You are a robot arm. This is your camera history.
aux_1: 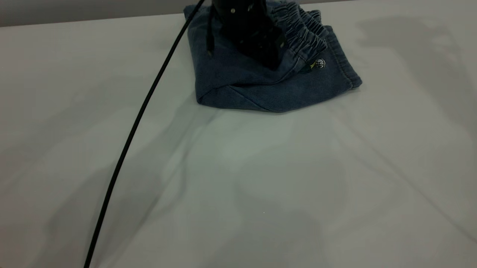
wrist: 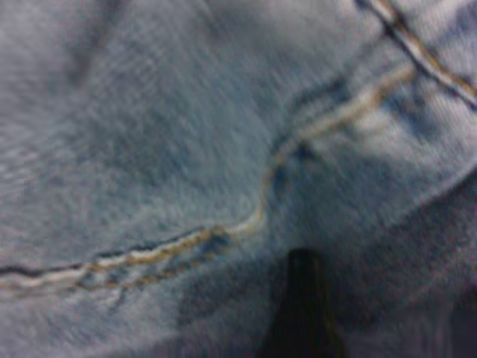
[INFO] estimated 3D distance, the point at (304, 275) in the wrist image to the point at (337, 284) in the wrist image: 2.0 centimeters
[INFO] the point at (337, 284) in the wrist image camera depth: 12.6 centimeters
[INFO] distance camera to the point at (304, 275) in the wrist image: 11.0 centimeters
